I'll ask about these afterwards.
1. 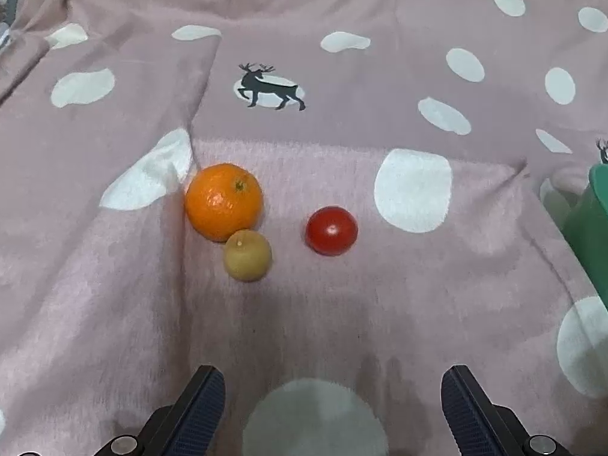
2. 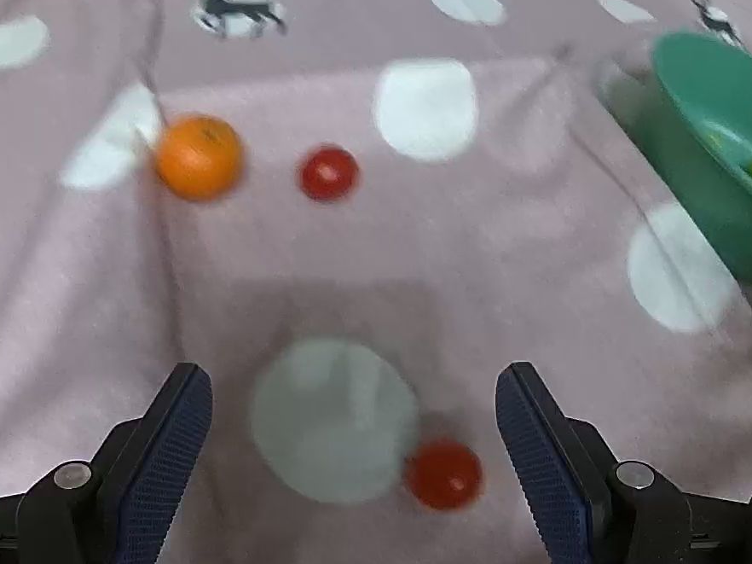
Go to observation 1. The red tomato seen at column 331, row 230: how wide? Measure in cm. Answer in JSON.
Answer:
{"result_cm": 3.1}
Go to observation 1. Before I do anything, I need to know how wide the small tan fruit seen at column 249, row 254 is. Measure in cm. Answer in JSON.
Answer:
{"result_cm": 2.6}
